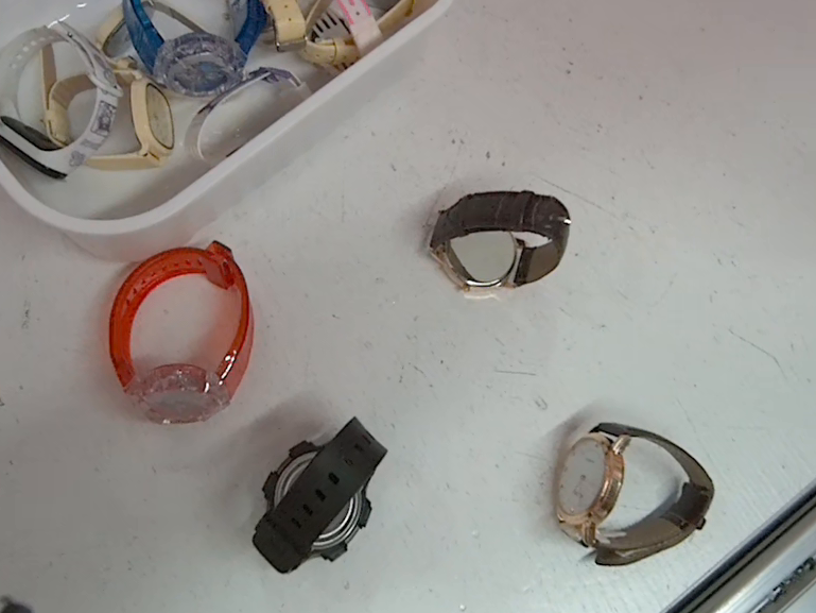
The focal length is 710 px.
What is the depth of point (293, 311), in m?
0.348
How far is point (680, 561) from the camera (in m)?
0.333
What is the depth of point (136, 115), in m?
0.354
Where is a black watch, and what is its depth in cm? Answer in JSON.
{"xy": [320, 493], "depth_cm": 26.7}
